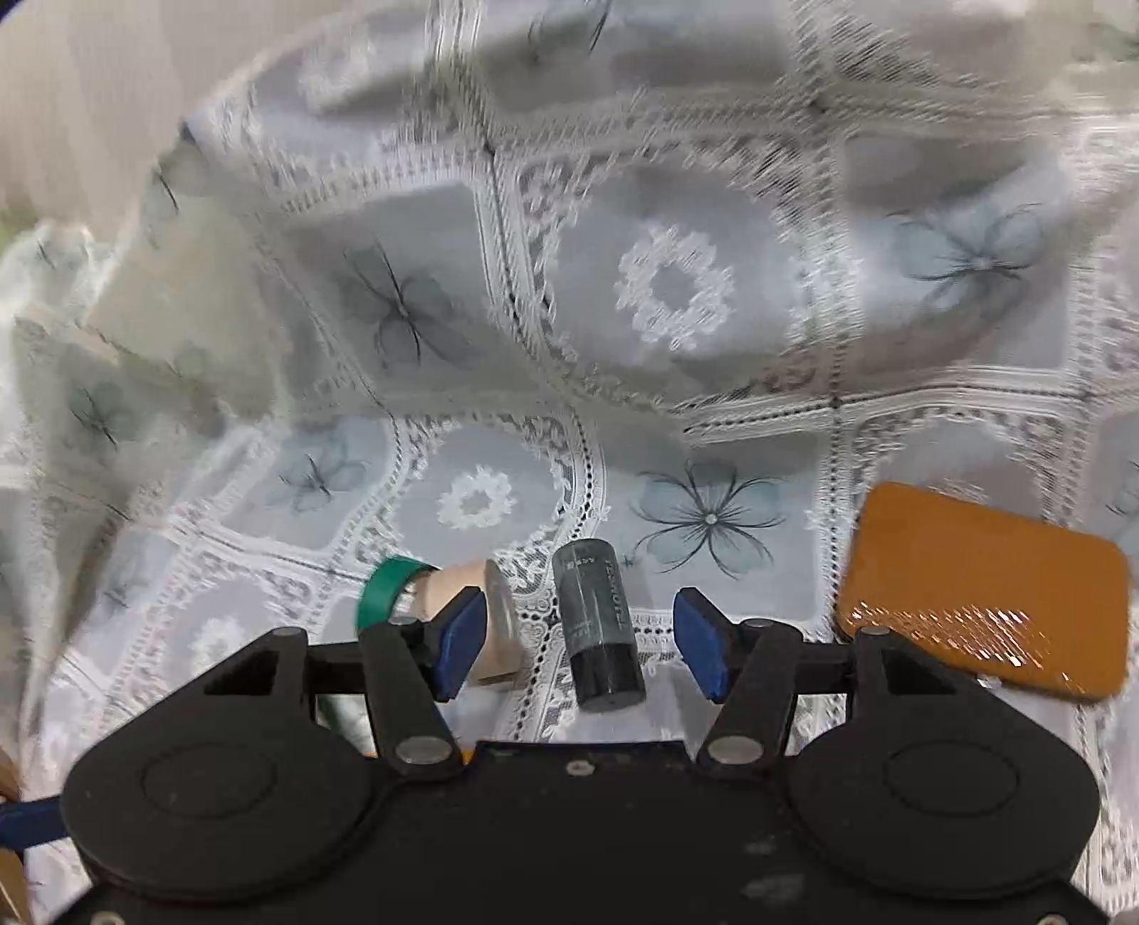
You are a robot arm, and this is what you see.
The green tape roll has a depth from the camera of 20.5 cm.
The dark grey cylinder has a depth from the camera of 19.9 cm.
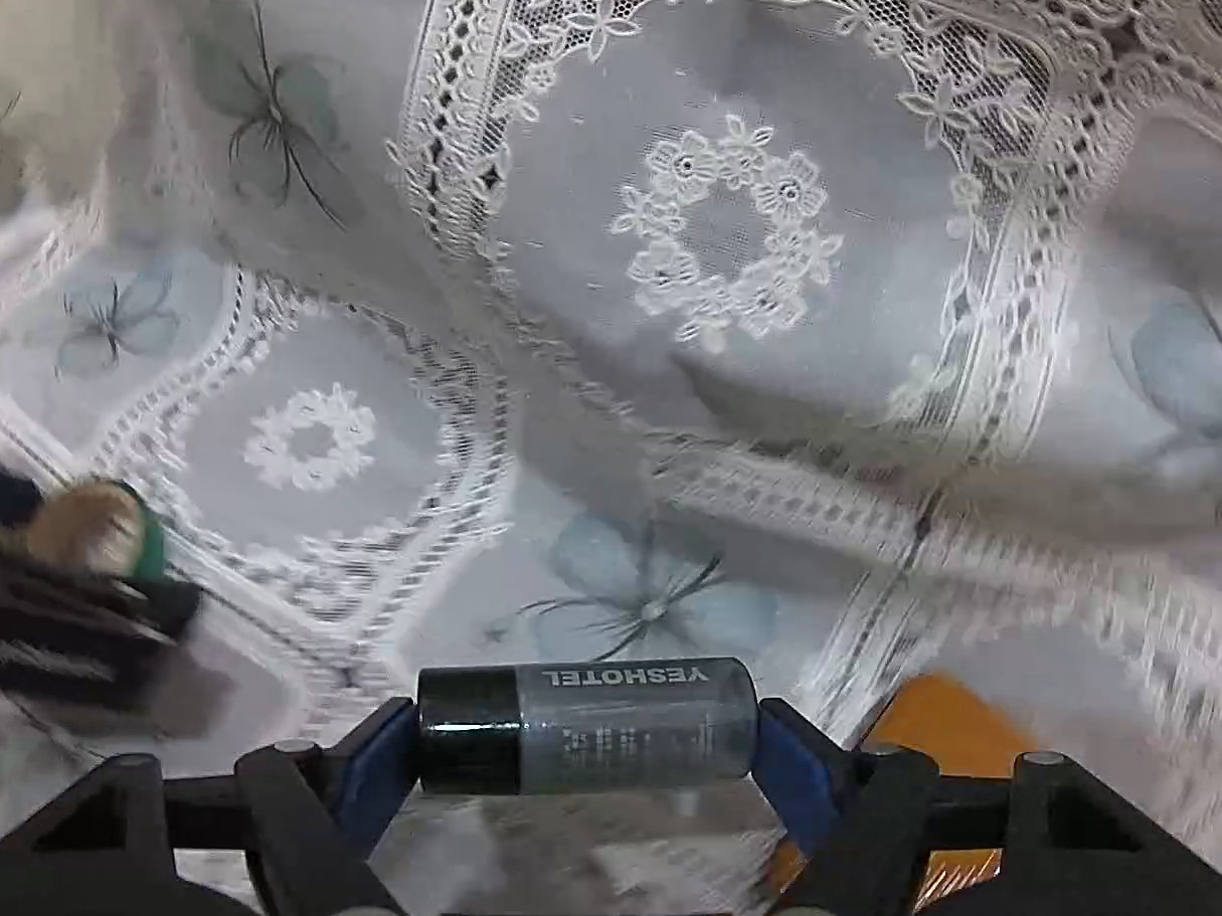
The small grey bottle has a depth from the camera of 12.4 cm.
The tape roll has a depth from the camera of 19.9 cm.
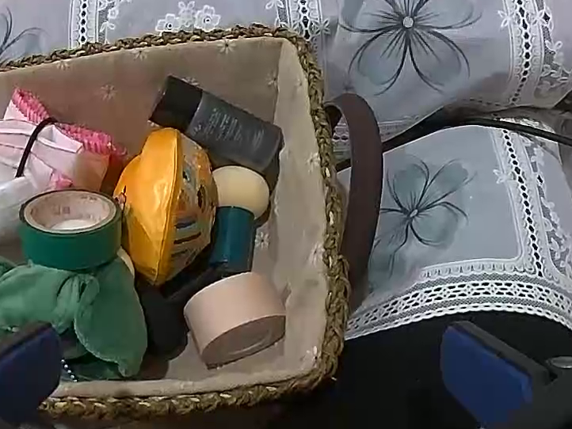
The green plush has a depth from the camera of 24.3 cm.
The orange toy has a depth from the camera of 27.4 cm.
